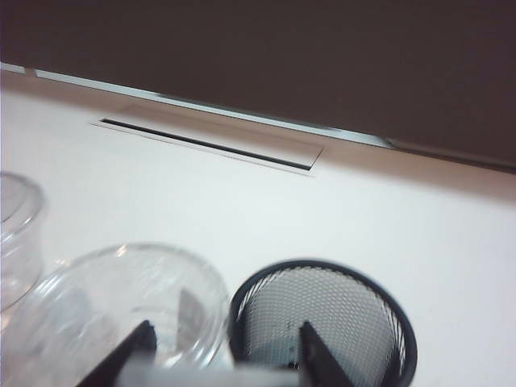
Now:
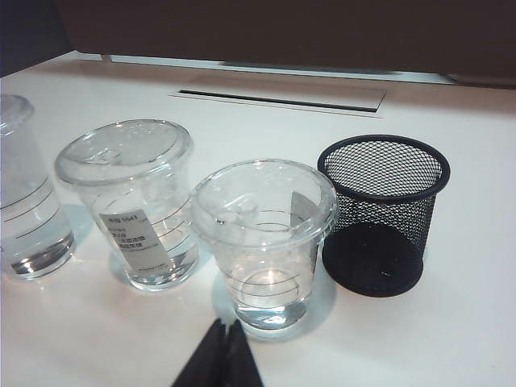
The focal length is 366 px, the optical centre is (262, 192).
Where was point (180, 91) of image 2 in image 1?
[103, 120]
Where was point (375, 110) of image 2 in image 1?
[309, 168]
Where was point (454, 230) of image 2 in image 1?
hidden
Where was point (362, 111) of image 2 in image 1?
[295, 167]
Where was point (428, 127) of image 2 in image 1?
[358, 194]
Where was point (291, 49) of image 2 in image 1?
[230, 91]
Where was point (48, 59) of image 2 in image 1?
out of view
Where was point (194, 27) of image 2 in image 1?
[129, 53]
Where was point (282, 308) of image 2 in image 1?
out of view
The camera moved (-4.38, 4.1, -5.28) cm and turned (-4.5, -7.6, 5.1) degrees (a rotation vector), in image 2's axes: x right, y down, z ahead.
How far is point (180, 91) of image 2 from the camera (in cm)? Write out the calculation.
In image 1: (103, 120)
Lens distortion: small
With the camera's turn undone = (103, 120) rotated by (4.5, 7.6, -5.1) degrees = (149, 106)
Shift in x = 149 − 180 = -31 px
Pixels from centre = 149 − 262 = -113 px
Depth = (focal length × move right − pixels from centre × move ahead) ÷ shift = (366 × (-4.38) − (-113) × (-5.28)) ÷ (-31) = (-1603.08 − 596.64) ÷ (-31) = -2199.72 ÷ (-31) = 71.0 cm
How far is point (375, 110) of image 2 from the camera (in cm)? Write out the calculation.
In image 1: (309, 168)
Lens distortion: small
With the camera's turn undone = (309, 168) rotated by (4.5, 7.6, -5.1) degrees = (356, 131)
Shift in y = 131 − 110 = 21 px
Pixels from centre = 131 − 192 = -61 px
Depth = (focal length × move down − pixels from centre × move ahead) ÷ shift = (366 × 4.1 − (-61) × (-5.28)) ÷ 21 = (1500.6 − 322.08) ÷ 21 = 1178.52 ÷ 21 = 56.1 cm
